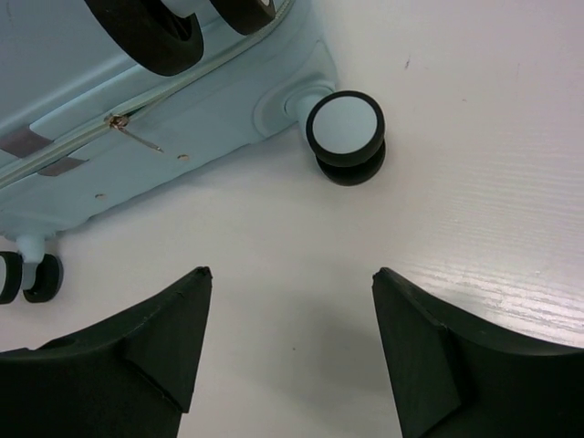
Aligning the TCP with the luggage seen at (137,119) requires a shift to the left.
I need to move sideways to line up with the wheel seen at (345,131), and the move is three centimetres to the right.
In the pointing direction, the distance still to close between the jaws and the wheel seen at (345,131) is twelve centimetres.
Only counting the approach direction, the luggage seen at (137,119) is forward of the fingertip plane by eleven centimetres.
